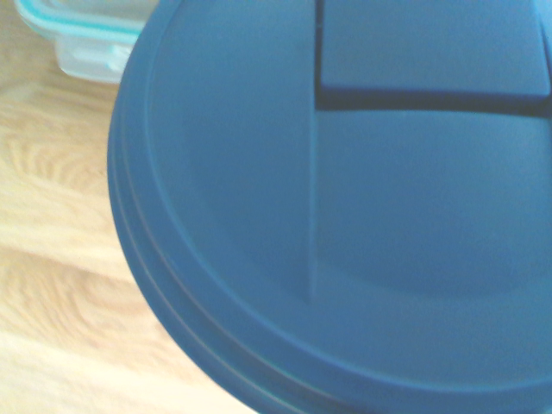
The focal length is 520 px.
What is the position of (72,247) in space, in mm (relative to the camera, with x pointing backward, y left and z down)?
(-363, 141, 32)

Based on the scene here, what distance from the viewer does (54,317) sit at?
346 mm

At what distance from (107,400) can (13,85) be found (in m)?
0.245

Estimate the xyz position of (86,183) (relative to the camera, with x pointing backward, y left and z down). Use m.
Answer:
(-0.381, 0.138, -0.014)

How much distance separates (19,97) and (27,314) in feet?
0.542

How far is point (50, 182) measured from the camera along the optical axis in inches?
14.89

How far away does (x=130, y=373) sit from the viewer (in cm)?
33.8

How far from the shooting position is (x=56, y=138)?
0.391 meters

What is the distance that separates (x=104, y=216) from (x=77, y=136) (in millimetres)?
68

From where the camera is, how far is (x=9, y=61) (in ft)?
1.347

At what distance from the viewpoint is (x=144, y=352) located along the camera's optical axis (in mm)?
343

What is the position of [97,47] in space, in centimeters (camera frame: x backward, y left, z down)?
(-37.1, 12.6, -10.8)

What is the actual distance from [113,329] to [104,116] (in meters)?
0.161

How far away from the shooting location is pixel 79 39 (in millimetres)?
365

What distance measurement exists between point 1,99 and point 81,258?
14.3 cm

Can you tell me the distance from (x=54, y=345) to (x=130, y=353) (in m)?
0.048

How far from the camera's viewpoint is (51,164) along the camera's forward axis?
38.3 centimetres

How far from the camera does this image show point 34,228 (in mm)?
365
